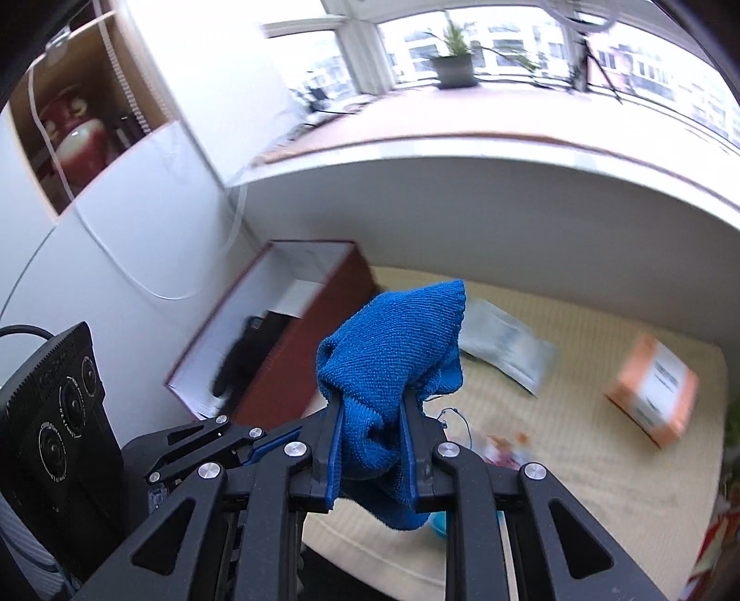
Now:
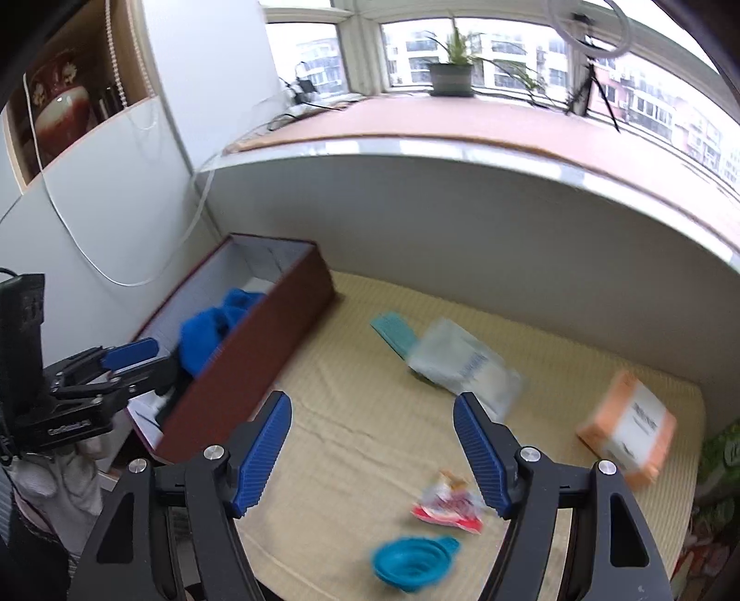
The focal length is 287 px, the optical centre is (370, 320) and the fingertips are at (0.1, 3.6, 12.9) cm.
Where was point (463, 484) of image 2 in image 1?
[509, 445]
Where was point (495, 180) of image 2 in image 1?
[511, 171]
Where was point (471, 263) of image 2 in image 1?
[497, 247]
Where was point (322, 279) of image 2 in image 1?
[362, 275]
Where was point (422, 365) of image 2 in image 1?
[462, 342]
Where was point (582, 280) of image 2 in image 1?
[597, 252]
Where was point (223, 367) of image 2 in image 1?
[279, 369]
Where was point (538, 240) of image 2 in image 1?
[556, 220]
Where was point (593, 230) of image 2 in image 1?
[605, 206]
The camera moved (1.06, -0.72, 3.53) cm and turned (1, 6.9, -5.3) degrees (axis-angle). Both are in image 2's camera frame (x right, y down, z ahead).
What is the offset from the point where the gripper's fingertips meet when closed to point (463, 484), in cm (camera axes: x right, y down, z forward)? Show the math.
Same point in image 1: (509, 445)
Lens distortion: too large to triangulate
Estimated depth ≈ 20.6 cm
Right of the camera ≈ 8.0 cm
Down from the camera ≈ 14.0 cm
Offset = (right, down, depth) - fingertips = (8.0, 14.0, 20.6) - (0.1, 3.6, 12.9) = (7.9, 10.4, 7.7) cm
Is that point where the fingertips would close? no
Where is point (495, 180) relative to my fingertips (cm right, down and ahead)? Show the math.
Same point in image 1: (511, 171)
Lens distortion: too large to triangulate
Estimated depth ≈ 21.8 cm
Right of the camera ≈ 11.2 cm
Down from the camera ≈ -12.6 cm
Offset = (right, down, depth) - fingertips = (11.2, -12.6, 21.8) - (0.1, 3.6, 12.9) = (11.1, -16.2, 8.9) cm
Is that point where the fingertips would close? no
